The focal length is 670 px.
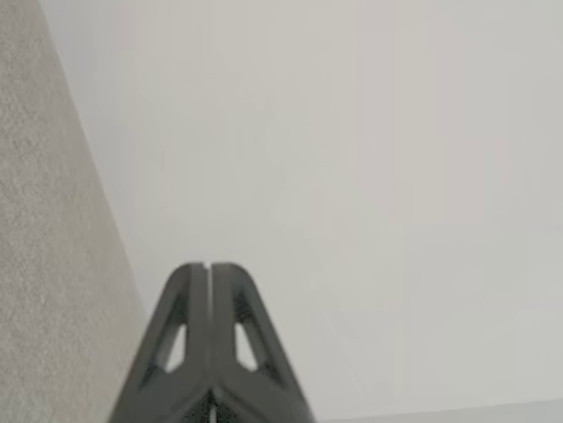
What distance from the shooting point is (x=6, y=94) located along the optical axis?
0.956 ft

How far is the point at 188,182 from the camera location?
64.3 centimetres

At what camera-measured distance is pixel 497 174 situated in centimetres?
60.6

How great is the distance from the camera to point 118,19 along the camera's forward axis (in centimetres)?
54.9

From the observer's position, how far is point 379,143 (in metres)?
0.598

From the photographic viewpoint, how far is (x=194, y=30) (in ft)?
1.814

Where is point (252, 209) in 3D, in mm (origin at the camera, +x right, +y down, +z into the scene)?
(-30, -2, 656)

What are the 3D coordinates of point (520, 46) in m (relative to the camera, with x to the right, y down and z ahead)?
(0.186, -0.129, 0.534)

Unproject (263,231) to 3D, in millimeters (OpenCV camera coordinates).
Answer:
(-20, 19, 669)

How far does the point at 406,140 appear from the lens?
0.594 metres

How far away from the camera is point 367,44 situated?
54.7cm

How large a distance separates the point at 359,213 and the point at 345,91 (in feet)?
0.418

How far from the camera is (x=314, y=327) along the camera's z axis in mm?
738
